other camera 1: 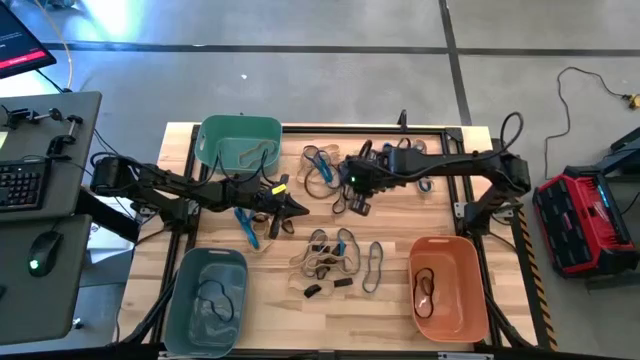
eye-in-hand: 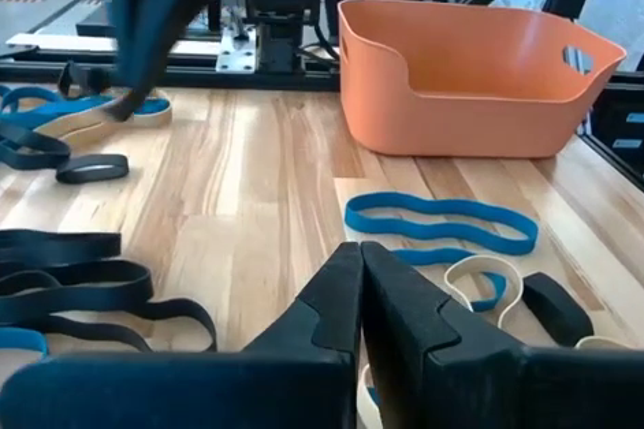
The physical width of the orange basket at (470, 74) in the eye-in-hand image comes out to 25 centimetres.
